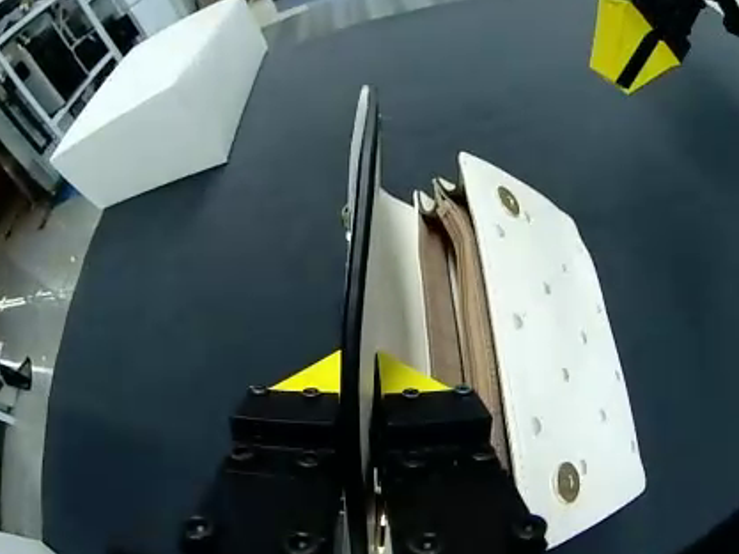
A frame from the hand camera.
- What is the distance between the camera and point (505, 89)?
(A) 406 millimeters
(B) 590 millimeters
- A
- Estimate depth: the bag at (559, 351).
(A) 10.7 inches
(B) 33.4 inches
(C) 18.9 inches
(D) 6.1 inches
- D
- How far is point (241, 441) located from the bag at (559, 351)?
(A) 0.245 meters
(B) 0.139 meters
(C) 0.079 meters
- B
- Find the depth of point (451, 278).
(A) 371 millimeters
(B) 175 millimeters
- B
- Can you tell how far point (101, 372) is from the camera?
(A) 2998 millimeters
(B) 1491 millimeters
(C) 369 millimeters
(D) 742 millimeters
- C
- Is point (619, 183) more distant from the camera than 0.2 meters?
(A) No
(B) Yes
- B
